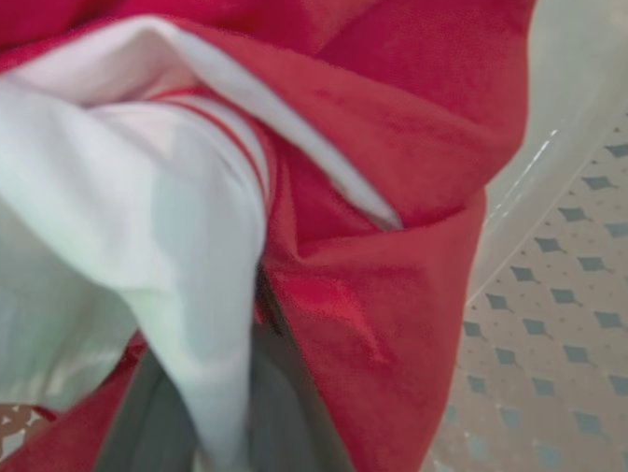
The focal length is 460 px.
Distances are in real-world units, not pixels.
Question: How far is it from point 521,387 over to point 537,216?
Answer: 0.069 metres

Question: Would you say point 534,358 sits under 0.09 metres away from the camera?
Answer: Nope

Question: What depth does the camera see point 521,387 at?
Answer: 0.160 metres

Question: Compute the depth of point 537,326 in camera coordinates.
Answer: 0.170 metres

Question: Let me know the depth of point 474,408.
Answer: 0.166 metres

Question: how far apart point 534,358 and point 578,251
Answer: 0.041 metres

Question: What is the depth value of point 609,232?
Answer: 0.173 metres

